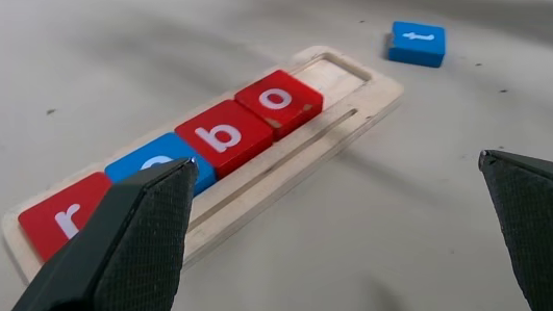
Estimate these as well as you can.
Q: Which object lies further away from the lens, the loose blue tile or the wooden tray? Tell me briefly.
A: The loose blue tile, I'd say.
